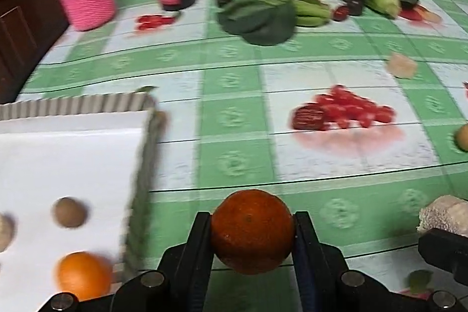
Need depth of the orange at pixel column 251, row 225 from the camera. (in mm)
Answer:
Looks like 103 millimeters.
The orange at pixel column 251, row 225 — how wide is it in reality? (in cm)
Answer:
The orange at pixel column 251, row 225: about 3.0 centimeters.
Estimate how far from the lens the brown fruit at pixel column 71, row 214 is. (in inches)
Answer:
About 7.0 inches from the camera.
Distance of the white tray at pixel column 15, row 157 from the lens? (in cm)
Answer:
That's 22.5 centimeters.
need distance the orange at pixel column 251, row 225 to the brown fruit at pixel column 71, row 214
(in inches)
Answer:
That's roughly 5.6 inches.
